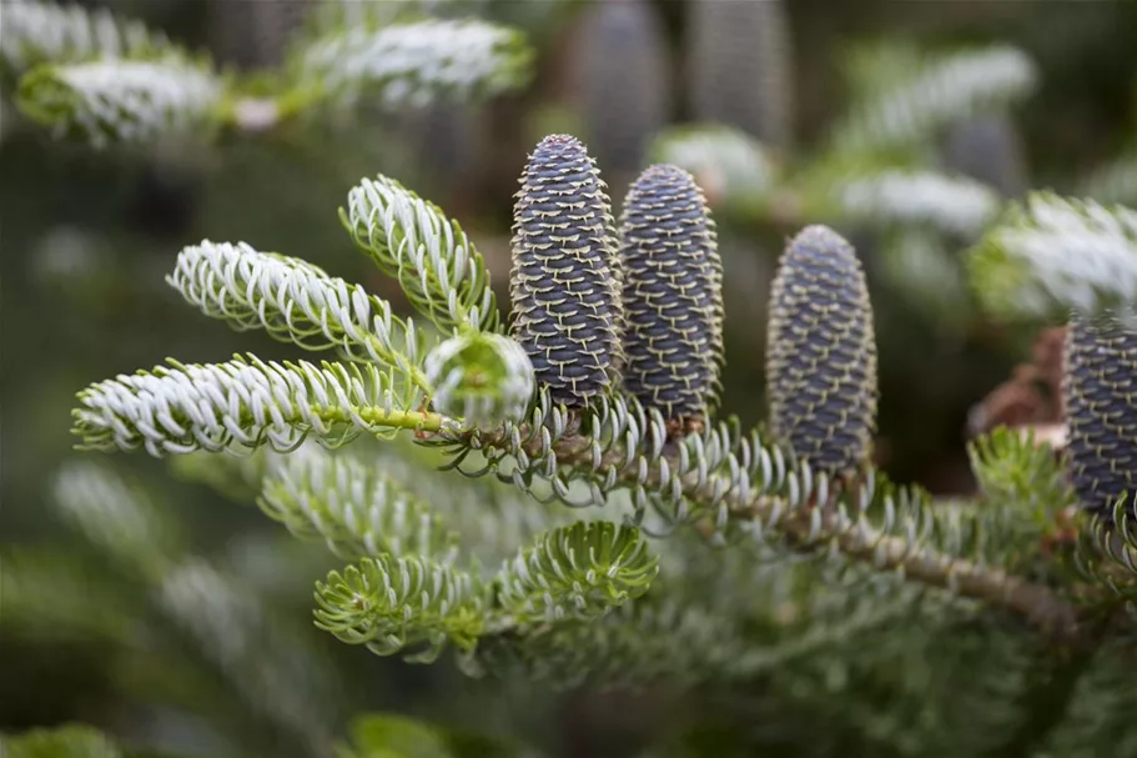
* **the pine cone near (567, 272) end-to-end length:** 2 in
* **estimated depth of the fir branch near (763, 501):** 15 in
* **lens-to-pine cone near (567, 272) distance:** 13 in
